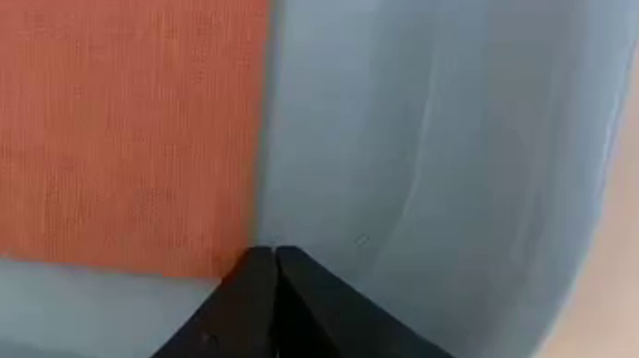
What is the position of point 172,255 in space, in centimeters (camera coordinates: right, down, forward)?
(-2.8, 1.5, 11.1)

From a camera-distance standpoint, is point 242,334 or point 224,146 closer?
point 242,334

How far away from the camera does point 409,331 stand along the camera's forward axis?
0.245 ft

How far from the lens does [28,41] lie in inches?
4.06

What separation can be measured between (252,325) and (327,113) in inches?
1.84

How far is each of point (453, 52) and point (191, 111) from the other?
4.7 centimetres

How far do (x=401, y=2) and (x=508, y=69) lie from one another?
2.1 cm

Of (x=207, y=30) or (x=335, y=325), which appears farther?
(x=207, y=30)

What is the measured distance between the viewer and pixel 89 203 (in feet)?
0.358

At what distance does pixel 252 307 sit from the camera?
0.079 m

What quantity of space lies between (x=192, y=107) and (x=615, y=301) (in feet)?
0.277

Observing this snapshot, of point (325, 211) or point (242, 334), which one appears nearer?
point (242, 334)

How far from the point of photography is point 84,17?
10.3 centimetres

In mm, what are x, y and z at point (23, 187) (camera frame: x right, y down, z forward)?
(-57, 2, 108)

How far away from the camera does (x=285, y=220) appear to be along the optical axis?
0.111m

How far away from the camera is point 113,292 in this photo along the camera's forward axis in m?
0.113

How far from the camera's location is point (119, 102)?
0.347 feet

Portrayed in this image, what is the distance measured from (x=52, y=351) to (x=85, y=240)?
0.083ft

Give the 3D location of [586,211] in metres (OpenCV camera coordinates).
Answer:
(0.045, 0.006, 0.111)

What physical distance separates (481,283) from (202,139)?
5.7cm

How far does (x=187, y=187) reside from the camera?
0.109 meters
